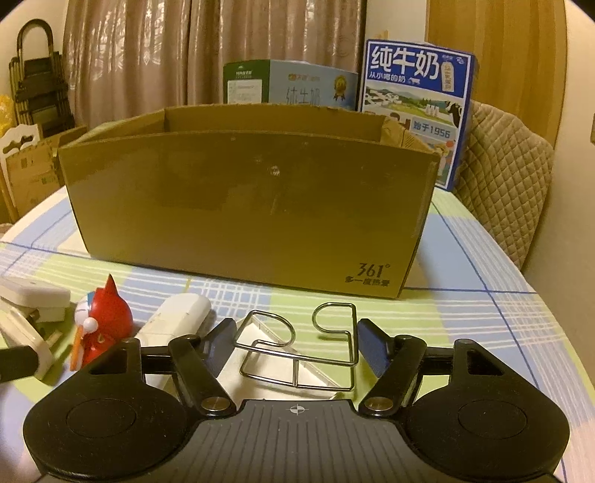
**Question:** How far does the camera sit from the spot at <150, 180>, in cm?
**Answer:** 19 cm.

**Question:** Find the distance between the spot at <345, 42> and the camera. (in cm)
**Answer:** 106 cm.

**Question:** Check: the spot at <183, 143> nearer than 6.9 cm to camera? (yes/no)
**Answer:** No.

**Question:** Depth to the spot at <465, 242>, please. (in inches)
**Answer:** 13 in.

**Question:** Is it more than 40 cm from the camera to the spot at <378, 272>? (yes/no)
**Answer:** No.

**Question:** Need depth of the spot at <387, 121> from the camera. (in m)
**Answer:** 0.31 m.

